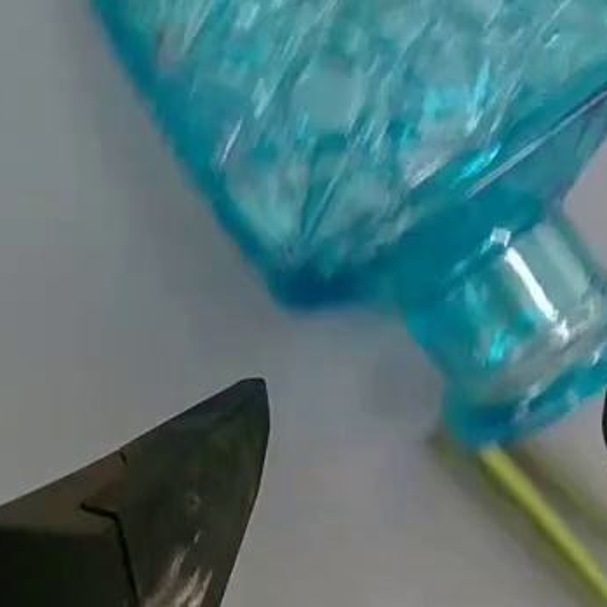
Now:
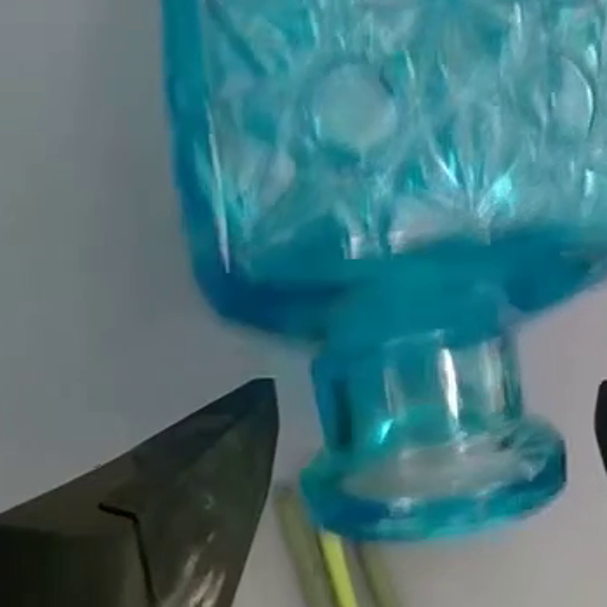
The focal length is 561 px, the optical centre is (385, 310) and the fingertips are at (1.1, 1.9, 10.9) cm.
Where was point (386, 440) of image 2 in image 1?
[500, 347]
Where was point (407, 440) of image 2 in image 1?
[516, 339]
